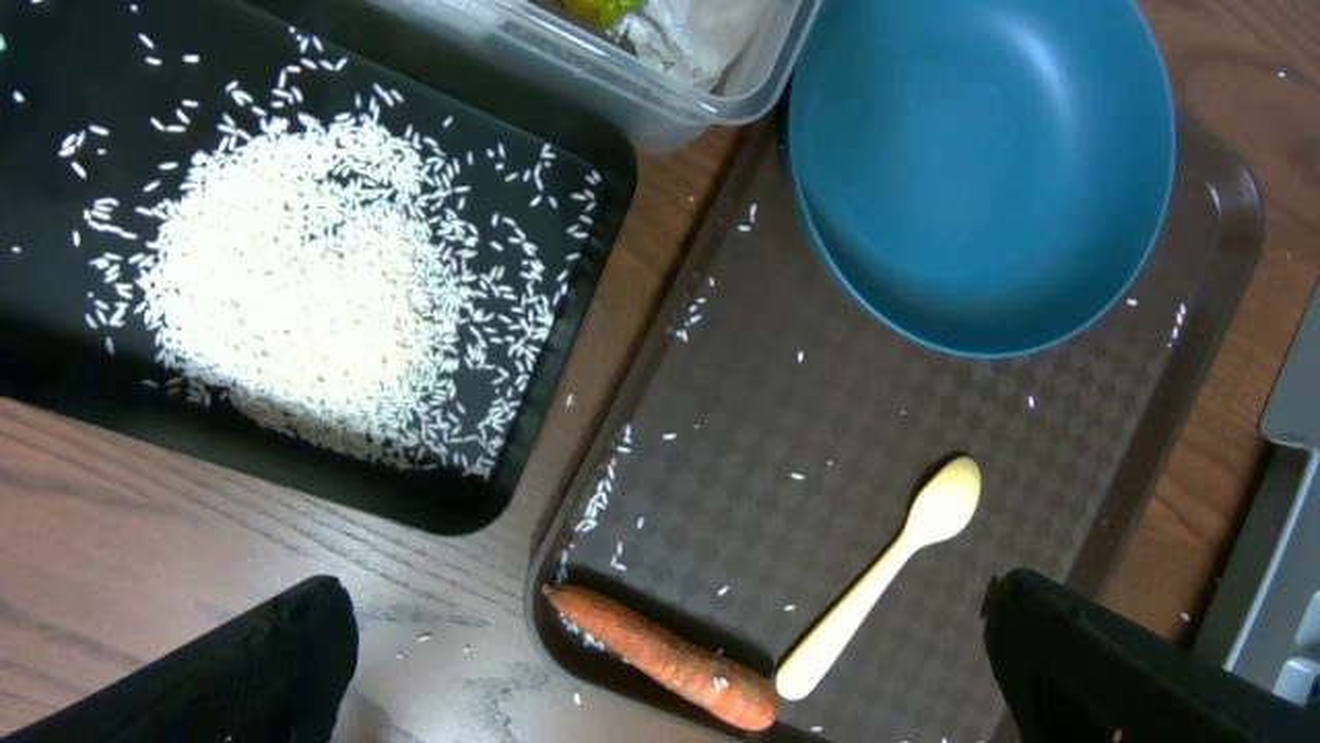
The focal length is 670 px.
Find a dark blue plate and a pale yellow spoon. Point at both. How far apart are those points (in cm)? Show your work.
Dark blue plate: at (982, 106), depth ≈ 35.5 cm
Pale yellow spoon: at (945, 502), depth ≈ 36.1 cm
Difference in the image plane ≈ 21.3 cm
Depth difference = 36.1 - 35.5 = 0.6 cm
Distance = √(difference in the image plane² + depth difference²) = √(21.3² + 0.6²) = 21.3 cm
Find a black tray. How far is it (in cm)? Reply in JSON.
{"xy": [79, 73], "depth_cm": 27.2}
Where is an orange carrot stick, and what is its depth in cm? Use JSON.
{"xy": [698, 673], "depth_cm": 32.3}
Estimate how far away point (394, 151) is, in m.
0.298
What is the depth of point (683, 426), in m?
0.333
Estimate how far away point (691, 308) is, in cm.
33.0
